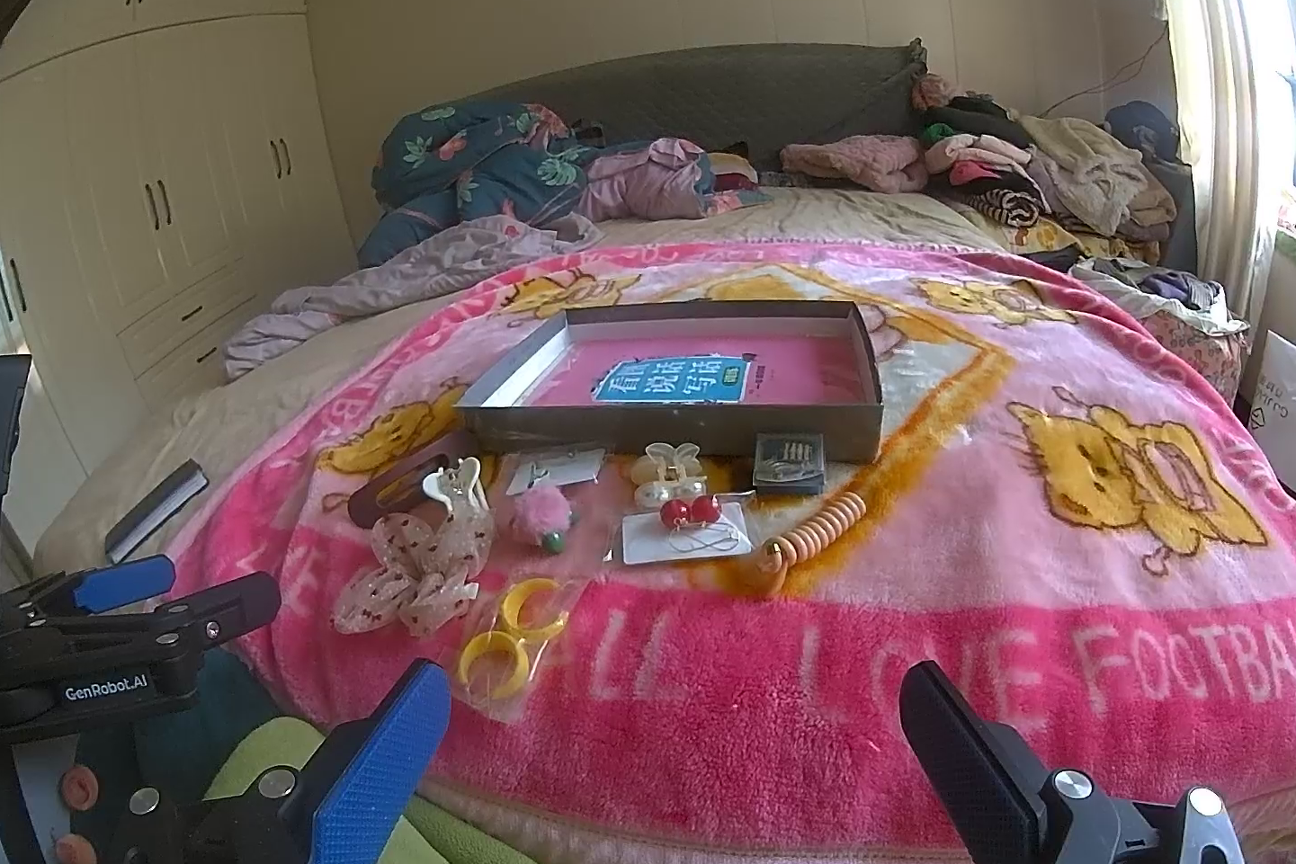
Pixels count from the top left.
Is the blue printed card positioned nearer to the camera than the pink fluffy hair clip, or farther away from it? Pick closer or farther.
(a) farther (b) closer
a
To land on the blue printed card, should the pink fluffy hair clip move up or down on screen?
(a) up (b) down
a
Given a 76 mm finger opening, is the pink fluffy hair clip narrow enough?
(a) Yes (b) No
a
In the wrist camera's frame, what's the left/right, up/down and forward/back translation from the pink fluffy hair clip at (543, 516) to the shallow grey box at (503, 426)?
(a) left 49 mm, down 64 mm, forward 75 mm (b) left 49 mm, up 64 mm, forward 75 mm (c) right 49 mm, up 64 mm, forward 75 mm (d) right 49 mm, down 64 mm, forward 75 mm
b
